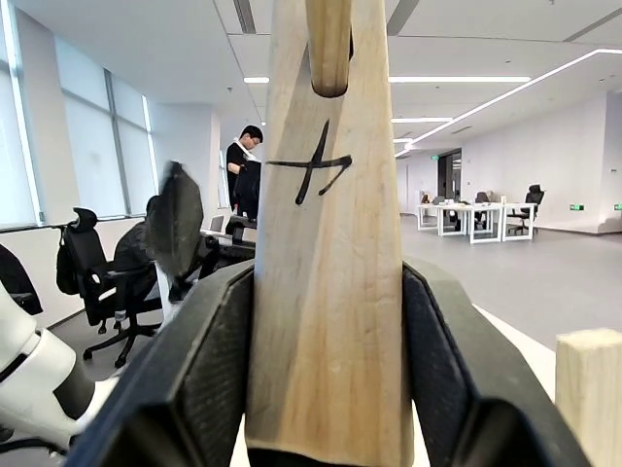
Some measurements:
Could you estimate how far the spot at pixel (35, 363) is from the camera? Answer in centimetres. 23.7
Looking at this photo, what's the depth of the spot at pixel (29, 392)? Answer in centimetres. 23.3
What's the range from the camera to the spot at pixel (363, 154)? Answer in centimetres. 8.7
